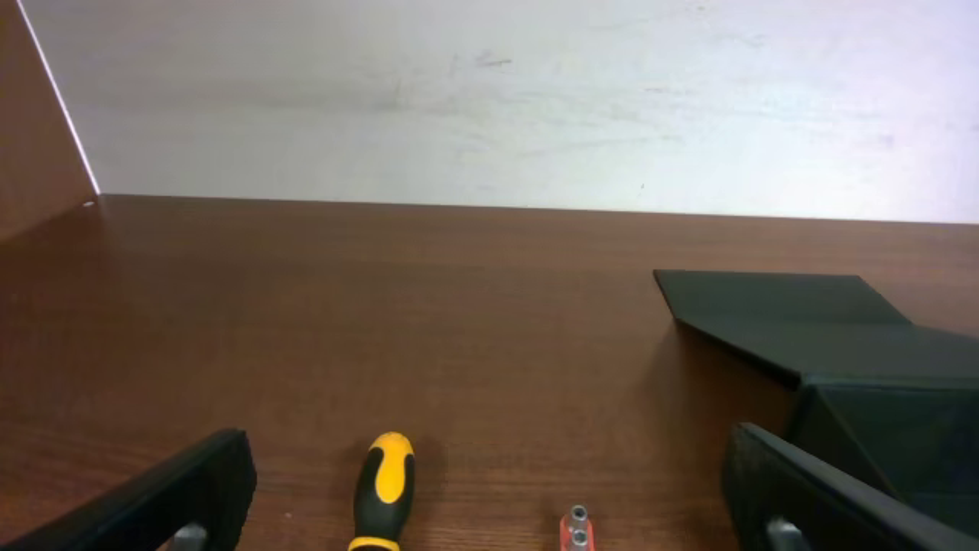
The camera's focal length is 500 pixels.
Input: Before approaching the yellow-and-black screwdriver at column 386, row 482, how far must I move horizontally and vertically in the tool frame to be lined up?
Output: 2.1 in to the left and 5.1 in down
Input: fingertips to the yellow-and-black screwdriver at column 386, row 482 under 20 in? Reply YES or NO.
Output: YES
